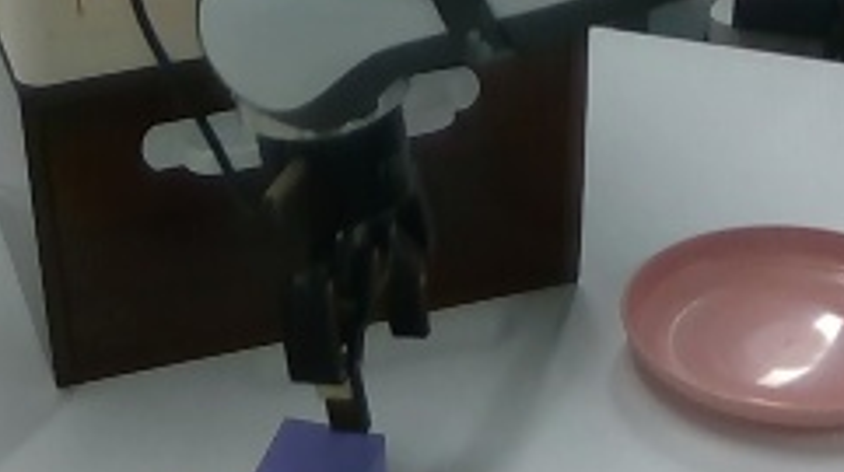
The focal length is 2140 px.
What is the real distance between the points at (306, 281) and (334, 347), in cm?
3.7
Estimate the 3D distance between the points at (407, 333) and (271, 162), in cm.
16.8
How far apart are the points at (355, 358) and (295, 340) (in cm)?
3.8
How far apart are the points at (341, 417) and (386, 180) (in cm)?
13.0
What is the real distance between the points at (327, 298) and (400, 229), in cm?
8.2
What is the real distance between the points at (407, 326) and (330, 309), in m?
0.134
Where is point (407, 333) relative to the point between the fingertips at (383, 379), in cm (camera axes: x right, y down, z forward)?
1.7, -2.3, 3.3
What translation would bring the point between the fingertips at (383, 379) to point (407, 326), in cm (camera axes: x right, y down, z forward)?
1.7, -2.7, 3.0
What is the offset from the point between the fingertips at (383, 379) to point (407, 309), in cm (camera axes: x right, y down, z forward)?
1.6, -3.7, 2.4
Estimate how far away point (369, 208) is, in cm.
105.5
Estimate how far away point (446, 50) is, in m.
0.839
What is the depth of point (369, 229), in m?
1.093
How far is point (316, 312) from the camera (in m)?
1.049
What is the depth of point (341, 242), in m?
1.066
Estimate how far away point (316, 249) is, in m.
1.069
